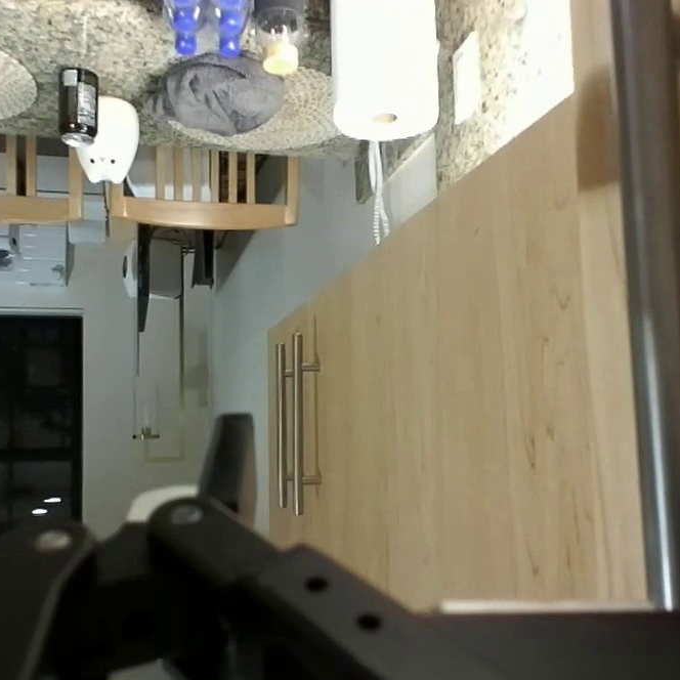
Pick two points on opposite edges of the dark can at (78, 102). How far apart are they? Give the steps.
Physical size ≈ 12.9 cm
Edge pixels: (78, 68), (78, 145)
Apparent size = 145 - 68 = 77 px
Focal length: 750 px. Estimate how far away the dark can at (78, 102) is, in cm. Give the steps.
Distance from the camera = focal length × physical size / apparent size = 750 × 12.9 / 77 = 125.6 cm
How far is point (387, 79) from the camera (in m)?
1.05
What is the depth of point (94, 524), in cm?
457.3
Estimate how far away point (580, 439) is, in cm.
36.4
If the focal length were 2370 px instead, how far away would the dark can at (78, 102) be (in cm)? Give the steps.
Distance from the camera = focal length × physical size / apparent size = 2370 × 12.9 / 77 = 397.1 cm
